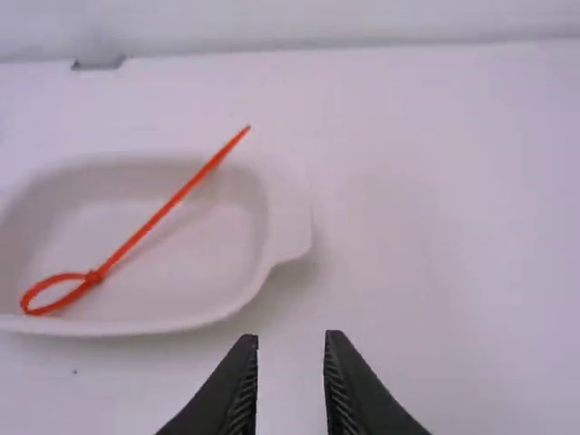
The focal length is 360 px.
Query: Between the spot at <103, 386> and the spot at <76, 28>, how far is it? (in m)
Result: That's roughly 0.475 m.
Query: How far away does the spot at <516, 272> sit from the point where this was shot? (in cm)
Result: About 24.4 cm.
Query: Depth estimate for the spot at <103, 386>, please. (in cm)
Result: It's about 20.1 cm away.
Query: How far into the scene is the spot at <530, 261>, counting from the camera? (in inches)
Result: About 9.8 in.
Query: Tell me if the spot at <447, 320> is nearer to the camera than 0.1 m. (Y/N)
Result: N
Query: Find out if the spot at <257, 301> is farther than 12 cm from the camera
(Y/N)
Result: Y
